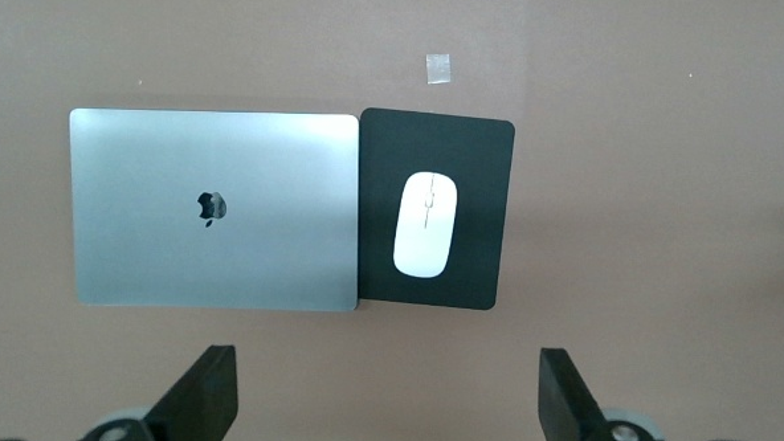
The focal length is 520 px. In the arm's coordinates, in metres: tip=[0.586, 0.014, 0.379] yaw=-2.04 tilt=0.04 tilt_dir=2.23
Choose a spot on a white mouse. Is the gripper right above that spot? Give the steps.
White mouse: pixel (431, 194)
Where the gripper would land: (417, 182)
Offset right in the image ~ 0.015 m
Offset up in the image ~ -0.012 m
Image right, in the arm's axes = (cos(yaw), sin(yaw)) = (cos(-2.04), sin(-2.04)) = (-0.452, -0.892)
Image up, in the arm's axes = (-sin(yaw), cos(yaw)) = (0.892, -0.452)
Move = offset right * image right + offset up * image up = 0.015 * (-0.452, -0.892) + (-0.012) * (0.892, -0.452) = (-0.017, -0.008) m
Goal = tip + move = (0.586, 0.014) + (-0.017, -0.008) = (0.569, 0.006) m
Distance to move = sqrt((-0.017)**2 + (-0.008)**2) = 0.019 m
Lined up (within 0.02 m)? 0.019 < 0.02, so yes
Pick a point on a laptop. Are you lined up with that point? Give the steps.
Laptop: pixel (227, 209)
Where the gripper would land: (417, 182)
Offset right in the image ~ -0.198 m
Offset up in the image ~ -0.024 m
Image right, in the arm's axes = (cos(yaw), sin(yaw)) = (cos(-2.04), sin(-2.04)) = (-0.452, -0.892)
Image up, in the arm's axes = (-sin(yaw), cos(yaw)) = (0.892, -0.452)
Move = offset right * image right + offset up * image up = -0.198 * (-0.452, -0.892) + (-0.024) * (0.892, -0.452) = (0.068, 0.187) m
Goal = tip + move = (0.586, 0.014) + (0.068, 0.187) = (0.654, 0.201) m
Distance to move = sqrt(0.068**2 + 0.187**2) = 0.199 m
Lined up (within 0.02 m)? 0.199 >= 0.02, so no
